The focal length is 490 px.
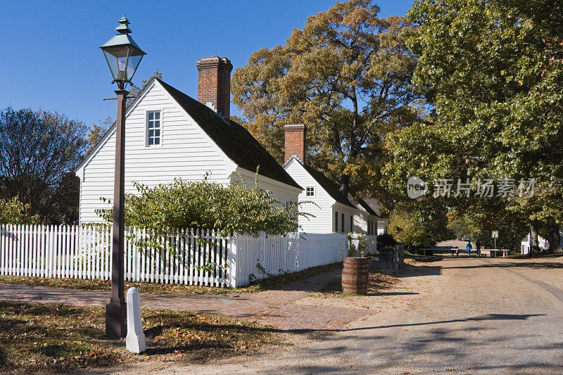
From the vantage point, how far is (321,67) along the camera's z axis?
37.7m

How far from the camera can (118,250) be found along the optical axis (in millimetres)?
7512

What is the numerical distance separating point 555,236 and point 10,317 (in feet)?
164

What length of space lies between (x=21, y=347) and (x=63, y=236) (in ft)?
26.4

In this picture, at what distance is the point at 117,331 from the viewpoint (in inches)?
298

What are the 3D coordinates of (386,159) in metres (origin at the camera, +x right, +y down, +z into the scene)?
(8.00, -2.15, 37.31)

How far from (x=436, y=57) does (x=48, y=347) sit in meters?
20.7

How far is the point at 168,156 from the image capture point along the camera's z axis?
60.3ft

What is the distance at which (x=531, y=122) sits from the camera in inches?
723

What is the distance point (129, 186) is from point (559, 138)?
16.8 m

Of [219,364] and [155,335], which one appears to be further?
[155,335]

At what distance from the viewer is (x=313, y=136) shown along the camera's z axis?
128 feet

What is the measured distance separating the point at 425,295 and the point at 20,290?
34.4 feet

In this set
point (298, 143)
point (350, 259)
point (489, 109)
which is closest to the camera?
point (350, 259)

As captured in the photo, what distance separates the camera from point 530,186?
2206 centimetres

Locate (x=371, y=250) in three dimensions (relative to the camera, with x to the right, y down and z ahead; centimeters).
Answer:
(680, 471, 3669)

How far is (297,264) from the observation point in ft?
59.7

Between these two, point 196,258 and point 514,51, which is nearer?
point 196,258

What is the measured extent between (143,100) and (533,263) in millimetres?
27373

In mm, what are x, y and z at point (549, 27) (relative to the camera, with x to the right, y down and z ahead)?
(11036, -6596, 20047)

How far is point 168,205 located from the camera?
13312 mm

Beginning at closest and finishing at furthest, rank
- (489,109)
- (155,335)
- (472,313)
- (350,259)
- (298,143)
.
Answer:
(155,335), (472,313), (350,259), (489,109), (298,143)

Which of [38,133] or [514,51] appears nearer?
[514,51]
